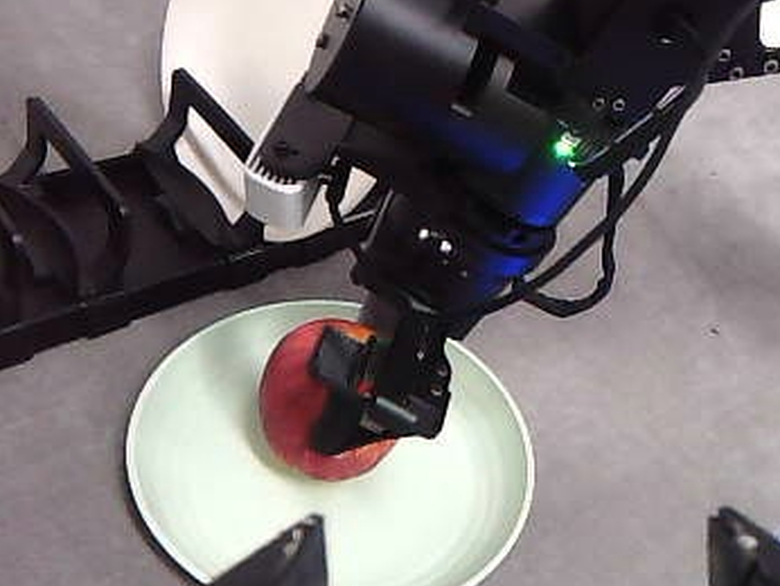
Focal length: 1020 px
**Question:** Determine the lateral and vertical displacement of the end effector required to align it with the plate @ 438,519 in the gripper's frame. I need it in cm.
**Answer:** Move 4.1 cm left and 19.5 cm down.

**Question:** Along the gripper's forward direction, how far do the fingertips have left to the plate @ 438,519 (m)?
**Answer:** It's 0.337 m.

